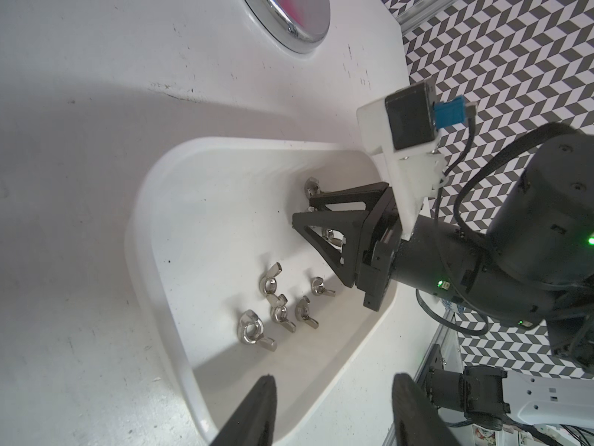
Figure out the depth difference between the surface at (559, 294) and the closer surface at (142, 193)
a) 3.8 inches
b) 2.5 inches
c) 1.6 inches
c) 1.6 inches
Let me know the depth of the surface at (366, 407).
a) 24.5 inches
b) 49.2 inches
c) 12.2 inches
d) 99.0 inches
c) 12.2 inches
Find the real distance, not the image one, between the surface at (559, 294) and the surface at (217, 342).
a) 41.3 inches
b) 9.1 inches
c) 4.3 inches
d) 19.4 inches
b) 9.1 inches
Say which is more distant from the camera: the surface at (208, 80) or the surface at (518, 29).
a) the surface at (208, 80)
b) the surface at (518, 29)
b) the surface at (518, 29)
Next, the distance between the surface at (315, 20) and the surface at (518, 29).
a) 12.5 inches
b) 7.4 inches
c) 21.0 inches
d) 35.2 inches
c) 21.0 inches
